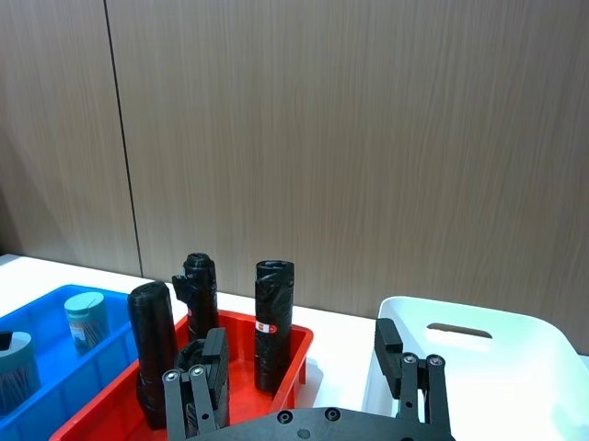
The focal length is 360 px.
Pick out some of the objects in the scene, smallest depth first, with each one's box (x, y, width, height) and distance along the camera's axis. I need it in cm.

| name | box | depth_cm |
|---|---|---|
| black plastic bag roll | [128, 282, 50, 148] | 35.6 |
| red plastic bin | [51, 311, 262, 130] | 36.8 |
| blue plastic bin | [0, 285, 137, 156] | 38.3 |
| black plastic bag roll | [254, 260, 40, 133] | 41.4 |
| white plastic bin | [363, 297, 226, 144] | 43.4 |
| black plastic bag roll | [172, 253, 46, 88] | 44.2 |

